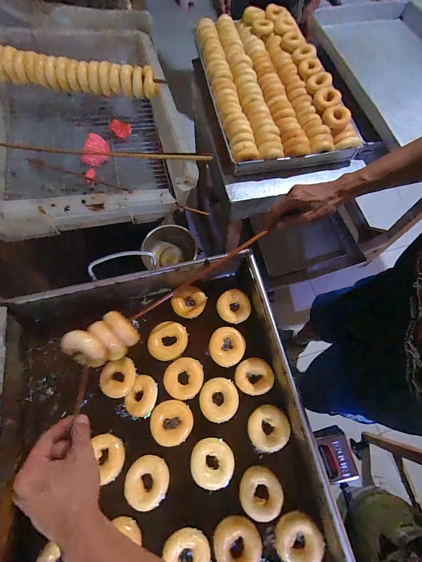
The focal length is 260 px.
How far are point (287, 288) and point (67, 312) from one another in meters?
0.886

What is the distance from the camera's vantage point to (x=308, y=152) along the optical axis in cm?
70.2

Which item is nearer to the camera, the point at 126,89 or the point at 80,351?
the point at 80,351

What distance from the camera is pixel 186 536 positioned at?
417 millimetres

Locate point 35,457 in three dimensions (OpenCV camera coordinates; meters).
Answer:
(-0.185, 0.186, 0.281)

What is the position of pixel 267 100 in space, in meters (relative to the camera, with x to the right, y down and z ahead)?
(0.167, -0.537, 0.769)

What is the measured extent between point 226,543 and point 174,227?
0.817 m

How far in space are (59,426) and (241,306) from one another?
354mm

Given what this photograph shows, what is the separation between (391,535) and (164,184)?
3.921 feet

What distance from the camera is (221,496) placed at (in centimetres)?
45.4

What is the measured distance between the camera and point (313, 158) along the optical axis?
28.15 inches

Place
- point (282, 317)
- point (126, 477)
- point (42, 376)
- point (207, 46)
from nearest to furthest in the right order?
point (126, 477), point (42, 376), point (207, 46), point (282, 317)

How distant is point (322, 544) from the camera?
1.312 ft

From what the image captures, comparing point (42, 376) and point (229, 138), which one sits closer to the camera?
point (42, 376)

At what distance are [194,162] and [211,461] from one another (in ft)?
1.978

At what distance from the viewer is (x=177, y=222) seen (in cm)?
106.6

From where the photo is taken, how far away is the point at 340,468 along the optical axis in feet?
1.846

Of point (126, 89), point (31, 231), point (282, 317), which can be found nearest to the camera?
point (31, 231)

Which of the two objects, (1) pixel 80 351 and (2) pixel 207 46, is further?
(2) pixel 207 46

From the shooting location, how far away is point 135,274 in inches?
19.42

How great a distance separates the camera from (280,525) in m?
0.423

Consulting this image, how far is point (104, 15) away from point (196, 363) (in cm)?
104.3

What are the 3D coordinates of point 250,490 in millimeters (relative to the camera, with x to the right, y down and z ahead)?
(67, 353, 440)
